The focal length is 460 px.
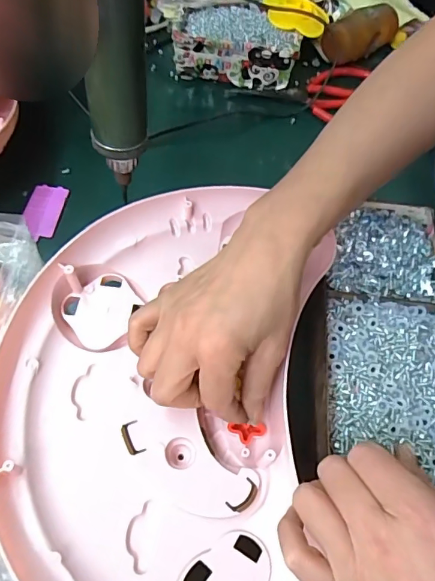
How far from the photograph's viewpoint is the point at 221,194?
15.25 inches

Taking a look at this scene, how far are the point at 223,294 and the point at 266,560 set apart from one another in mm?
167

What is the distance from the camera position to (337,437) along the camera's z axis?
31.9 cm

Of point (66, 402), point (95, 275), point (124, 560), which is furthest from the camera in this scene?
point (95, 275)

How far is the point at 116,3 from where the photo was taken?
0.26 m

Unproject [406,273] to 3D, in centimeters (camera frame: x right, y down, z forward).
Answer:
(16.0, -1.4, 39.0)

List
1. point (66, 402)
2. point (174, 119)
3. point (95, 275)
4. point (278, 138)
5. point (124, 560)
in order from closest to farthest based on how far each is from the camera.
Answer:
point (124, 560), point (66, 402), point (95, 275), point (278, 138), point (174, 119)

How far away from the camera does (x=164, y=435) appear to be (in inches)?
12.12

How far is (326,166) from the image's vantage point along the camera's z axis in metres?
0.31

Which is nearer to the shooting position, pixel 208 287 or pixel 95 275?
pixel 208 287

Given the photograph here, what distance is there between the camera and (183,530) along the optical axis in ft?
0.93

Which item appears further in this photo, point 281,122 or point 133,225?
point 281,122

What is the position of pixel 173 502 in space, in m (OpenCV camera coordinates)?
(-0.029, 0.138, 0.292)

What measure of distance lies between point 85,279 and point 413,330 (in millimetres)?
262

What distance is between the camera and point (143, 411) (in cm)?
31.6

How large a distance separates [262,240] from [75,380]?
0.17 meters

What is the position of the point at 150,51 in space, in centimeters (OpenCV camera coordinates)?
(-8.5, -30.3, 59.3)

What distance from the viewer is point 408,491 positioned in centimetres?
23.2

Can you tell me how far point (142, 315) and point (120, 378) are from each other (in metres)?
0.05

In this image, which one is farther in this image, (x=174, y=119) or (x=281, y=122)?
(x=174, y=119)

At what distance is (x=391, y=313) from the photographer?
0.36m

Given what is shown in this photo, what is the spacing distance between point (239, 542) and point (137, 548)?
6.4 centimetres

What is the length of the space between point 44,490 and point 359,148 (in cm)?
30.3
